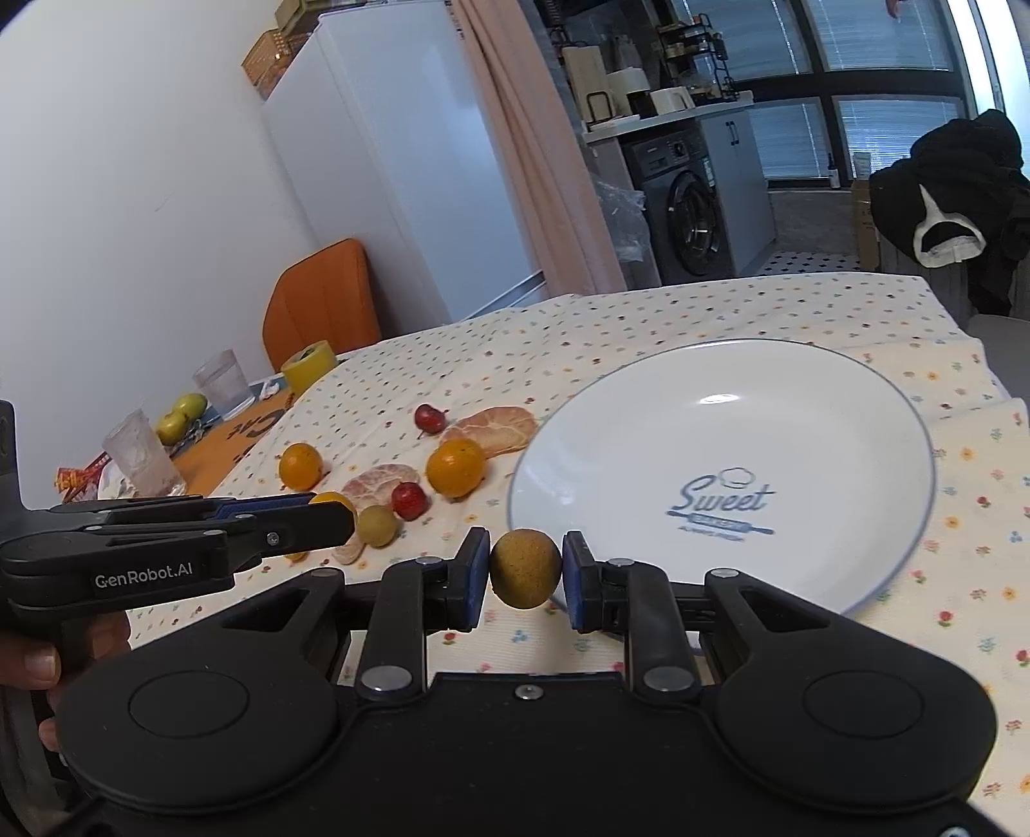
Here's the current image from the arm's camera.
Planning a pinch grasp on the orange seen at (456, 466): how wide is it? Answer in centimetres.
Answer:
4.0
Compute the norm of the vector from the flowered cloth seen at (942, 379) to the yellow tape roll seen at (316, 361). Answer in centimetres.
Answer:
67.5
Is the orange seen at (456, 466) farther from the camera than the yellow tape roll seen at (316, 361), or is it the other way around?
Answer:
yellow tape roll
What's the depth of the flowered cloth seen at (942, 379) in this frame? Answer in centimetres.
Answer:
22.4
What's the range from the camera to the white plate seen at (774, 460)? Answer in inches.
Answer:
9.0
